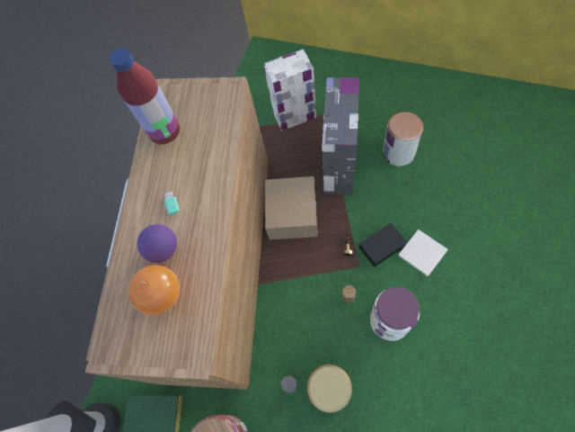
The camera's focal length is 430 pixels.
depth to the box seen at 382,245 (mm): 901
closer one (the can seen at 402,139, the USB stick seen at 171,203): USB stick
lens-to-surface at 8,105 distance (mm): 2165
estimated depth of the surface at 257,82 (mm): 1143
